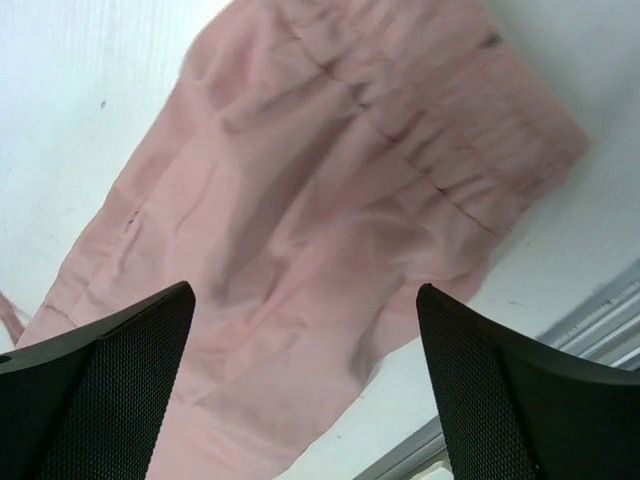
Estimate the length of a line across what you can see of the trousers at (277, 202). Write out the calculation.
True size ≈ 20.3 cm
Edge pixels: (172, 92), (409, 340)
Size in the image = √((409 − 172)² + (340 − 92)²) = 343 px
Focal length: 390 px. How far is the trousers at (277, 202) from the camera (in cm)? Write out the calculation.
Distance = focal length × true size ÷ size in the image = 390 × 20.3 ÷ 343 = 23.1 cm
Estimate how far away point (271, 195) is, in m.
0.224
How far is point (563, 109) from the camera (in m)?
0.164
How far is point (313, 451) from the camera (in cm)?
37.1
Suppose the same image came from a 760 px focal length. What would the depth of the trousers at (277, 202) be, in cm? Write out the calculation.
Distance = focal length × true size ÷ size in the image = 760 × 20.3 ÷ 343 = 45.0 cm
